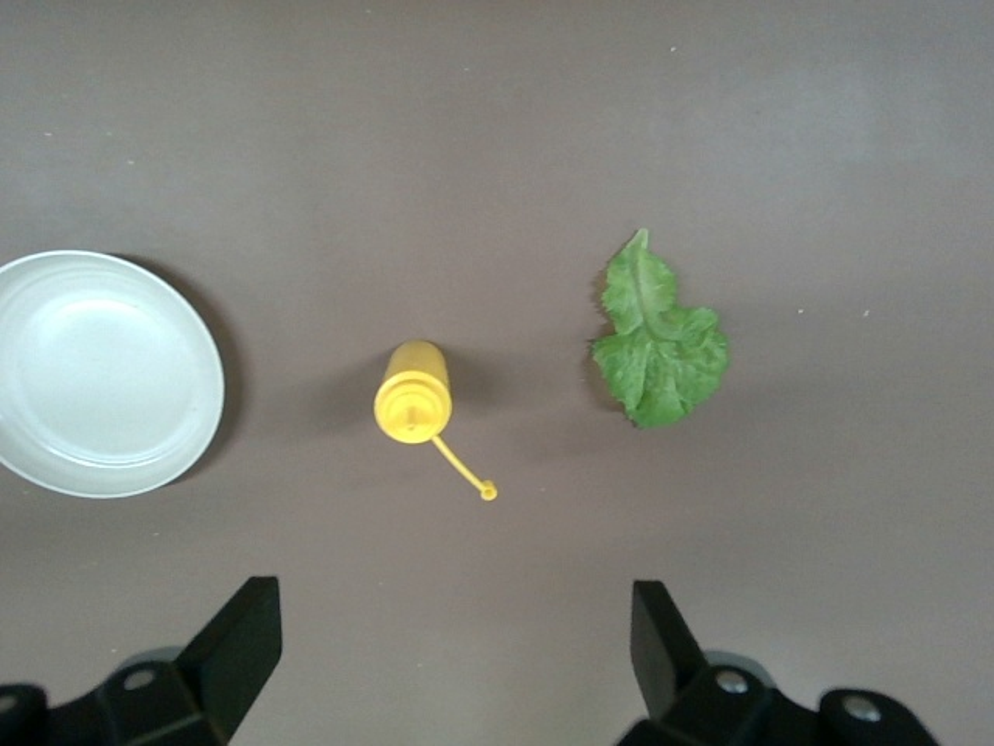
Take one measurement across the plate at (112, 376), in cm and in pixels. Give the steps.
True size ≈ 19.4 cm
Edge pixels: (111, 257), (111, 496)
Size in pixels = 496 − 257 = 239 px
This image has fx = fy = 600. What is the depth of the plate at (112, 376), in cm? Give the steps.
Distance from the camera = focal length × true size ÷ size in pixels = 600 × 19.4 ÷ 239 = 48.7 cm
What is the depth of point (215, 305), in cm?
48.4
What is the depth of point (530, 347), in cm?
52.1
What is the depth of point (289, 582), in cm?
54.7
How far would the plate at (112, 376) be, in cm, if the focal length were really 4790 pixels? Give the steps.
Distance from the camera = focal length × true size ÷ size in pixels = 4790 × 19.4 ÷ 239 = 388.8 cm
